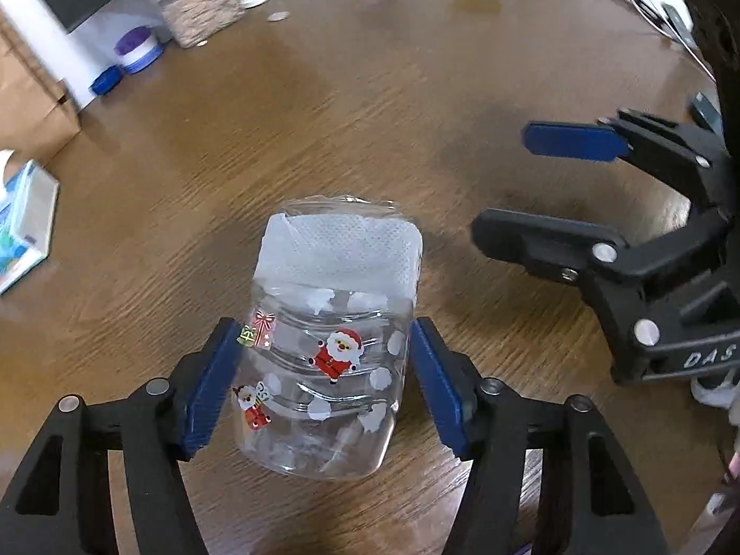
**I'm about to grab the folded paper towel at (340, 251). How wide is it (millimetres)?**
roughly 29 millimetres

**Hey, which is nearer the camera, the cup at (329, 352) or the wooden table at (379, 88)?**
the cup

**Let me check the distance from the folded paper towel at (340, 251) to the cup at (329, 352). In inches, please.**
roughly 1.4 inches

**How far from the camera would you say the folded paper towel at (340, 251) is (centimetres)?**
roughly 11.9 centimetres

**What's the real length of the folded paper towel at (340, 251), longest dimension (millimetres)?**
roughly 61 millimetres

